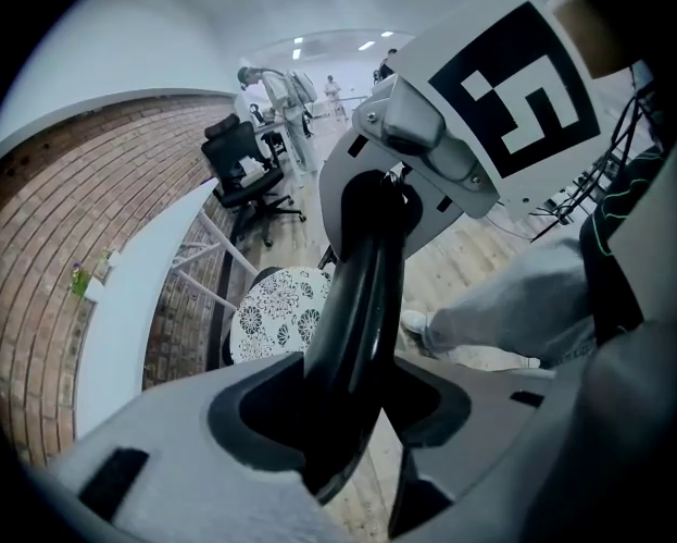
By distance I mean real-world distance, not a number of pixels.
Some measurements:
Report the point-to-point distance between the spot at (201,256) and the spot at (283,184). 170.1 cm
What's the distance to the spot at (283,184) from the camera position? 190.5 cm
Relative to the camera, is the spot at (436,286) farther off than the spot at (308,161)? nope
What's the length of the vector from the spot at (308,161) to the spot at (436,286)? 206.4 cm
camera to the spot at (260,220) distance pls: 154.0 cm
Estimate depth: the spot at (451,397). 4.5 cm
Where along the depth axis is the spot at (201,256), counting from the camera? 58.0 cm
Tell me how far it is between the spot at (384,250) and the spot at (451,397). 8.5 cm
